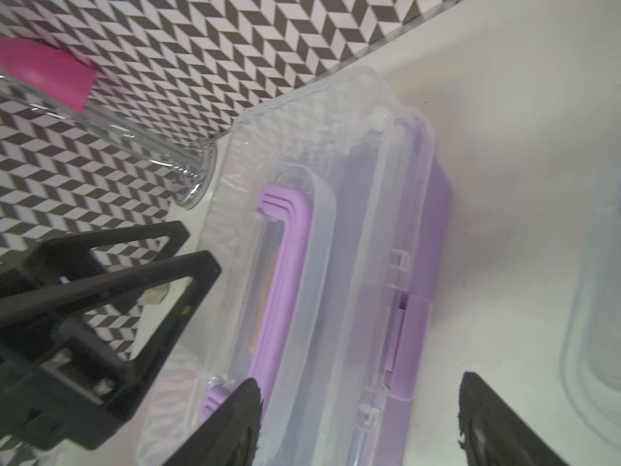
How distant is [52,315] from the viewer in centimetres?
12.3

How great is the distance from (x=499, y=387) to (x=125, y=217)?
78.7 cm

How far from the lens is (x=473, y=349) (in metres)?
0.17

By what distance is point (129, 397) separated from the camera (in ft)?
0.46

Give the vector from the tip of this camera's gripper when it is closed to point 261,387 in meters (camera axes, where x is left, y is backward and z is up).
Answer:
(0.037, -0.043, -0.022)

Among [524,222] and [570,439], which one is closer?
[570,439]

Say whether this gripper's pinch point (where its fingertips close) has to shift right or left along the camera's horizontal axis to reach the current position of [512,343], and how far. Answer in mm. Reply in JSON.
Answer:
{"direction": "right", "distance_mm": 121}

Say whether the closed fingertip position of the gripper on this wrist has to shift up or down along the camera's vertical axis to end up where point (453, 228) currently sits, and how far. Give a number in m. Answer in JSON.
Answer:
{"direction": "up", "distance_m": 0.055}

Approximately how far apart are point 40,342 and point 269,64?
0.41 metres

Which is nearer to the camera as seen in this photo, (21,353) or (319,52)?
(21,353)

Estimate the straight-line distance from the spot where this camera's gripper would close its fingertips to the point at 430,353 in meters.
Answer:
0.13

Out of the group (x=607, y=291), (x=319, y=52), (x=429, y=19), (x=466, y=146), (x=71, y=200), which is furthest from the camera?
(x=71, y=200)

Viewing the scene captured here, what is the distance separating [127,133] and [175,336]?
0.60 meters

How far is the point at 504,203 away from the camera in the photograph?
0.19m

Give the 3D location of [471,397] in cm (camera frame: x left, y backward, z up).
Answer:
(-5.0, -7.6, -4.7)

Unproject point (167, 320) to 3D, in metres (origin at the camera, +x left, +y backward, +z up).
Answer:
(0.078, -0.150, -0.045)

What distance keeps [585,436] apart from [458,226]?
135 mm

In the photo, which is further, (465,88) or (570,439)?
(465,88)

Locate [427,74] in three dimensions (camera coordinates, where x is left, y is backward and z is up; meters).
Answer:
(-0.126, -0.270, 0.156)

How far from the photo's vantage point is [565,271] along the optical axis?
0.15m

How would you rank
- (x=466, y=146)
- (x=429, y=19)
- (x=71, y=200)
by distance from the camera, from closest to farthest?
(x=466, y=146) < (x=429, y=19) < (x=71, y=200)

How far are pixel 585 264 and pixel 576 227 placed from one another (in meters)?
0.02

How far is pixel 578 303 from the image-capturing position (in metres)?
0.15

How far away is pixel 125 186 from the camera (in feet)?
2.19

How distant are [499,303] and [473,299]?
16mm

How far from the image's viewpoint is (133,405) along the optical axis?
0.14 metres

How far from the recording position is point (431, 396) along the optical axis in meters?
0.18
